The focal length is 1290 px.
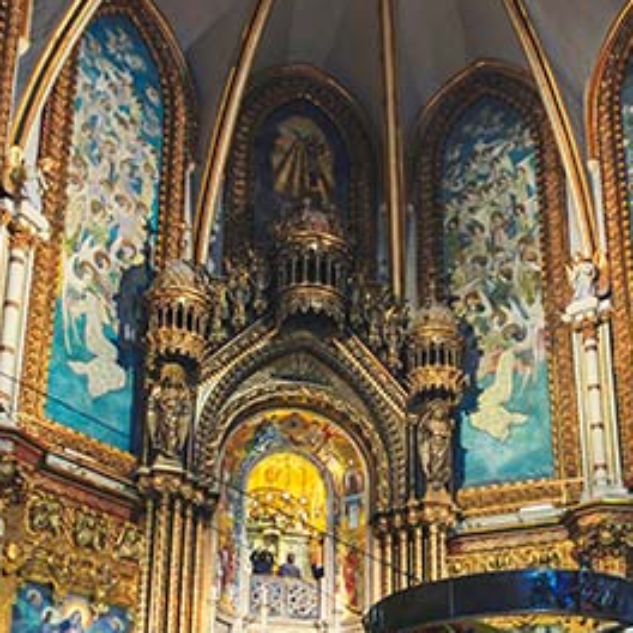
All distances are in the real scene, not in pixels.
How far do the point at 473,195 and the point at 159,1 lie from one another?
768 centimetres

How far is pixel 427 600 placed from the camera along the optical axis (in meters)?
14.0

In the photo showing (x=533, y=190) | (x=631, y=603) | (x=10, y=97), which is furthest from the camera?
(x=533, y=190)

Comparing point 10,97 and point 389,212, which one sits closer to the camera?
point 10,97

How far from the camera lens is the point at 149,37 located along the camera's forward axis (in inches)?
1077

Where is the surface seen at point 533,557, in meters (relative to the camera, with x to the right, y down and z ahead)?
(4.07, 4.52, 23.76)

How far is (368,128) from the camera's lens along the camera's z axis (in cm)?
2991

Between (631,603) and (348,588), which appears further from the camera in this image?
(348,588)

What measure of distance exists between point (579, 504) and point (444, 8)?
38.0ft

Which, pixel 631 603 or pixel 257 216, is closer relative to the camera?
pixel 631 603

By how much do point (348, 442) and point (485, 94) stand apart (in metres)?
8.79

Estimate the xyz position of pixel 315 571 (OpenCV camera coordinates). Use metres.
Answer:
(-0.03, 4.92, 24.66)

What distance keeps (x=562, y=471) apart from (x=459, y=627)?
30.9 ft

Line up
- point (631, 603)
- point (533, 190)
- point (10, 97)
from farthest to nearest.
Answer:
1. point (533, 190)
2. point (10, 97)
3. point (631, 603)

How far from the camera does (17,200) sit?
74.8ft

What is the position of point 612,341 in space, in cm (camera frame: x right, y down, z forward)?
(576, 48, 2485)

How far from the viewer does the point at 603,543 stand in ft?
74.0

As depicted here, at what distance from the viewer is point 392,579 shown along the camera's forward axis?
24112 millimetres

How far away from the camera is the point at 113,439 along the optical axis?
23.4 meters

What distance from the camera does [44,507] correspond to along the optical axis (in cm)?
2143

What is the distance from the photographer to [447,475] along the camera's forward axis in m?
24.7

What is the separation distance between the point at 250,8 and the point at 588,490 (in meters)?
12.1

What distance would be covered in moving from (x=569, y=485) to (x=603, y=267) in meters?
4.57
